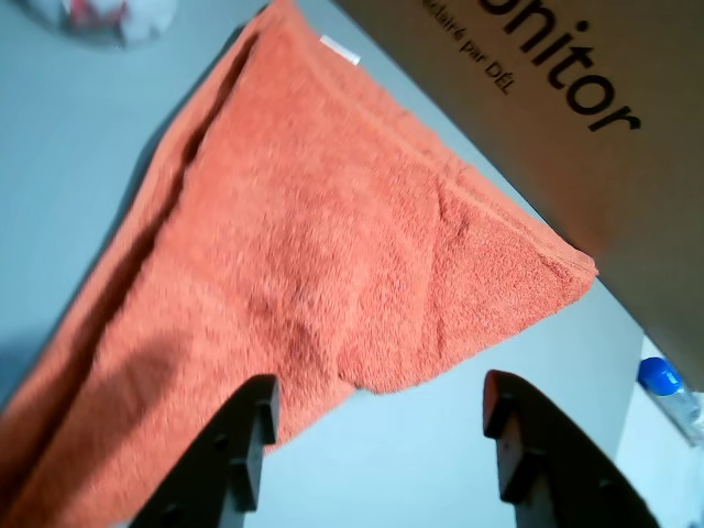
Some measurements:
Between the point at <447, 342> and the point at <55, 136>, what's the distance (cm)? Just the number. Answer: 23.8
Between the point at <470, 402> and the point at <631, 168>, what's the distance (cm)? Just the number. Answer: 19.5
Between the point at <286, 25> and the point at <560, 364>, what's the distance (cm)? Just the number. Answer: 31.9
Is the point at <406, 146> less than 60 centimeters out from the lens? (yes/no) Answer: Yes.
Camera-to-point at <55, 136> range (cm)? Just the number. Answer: 18.6
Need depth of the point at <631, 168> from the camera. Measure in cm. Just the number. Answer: 26.1
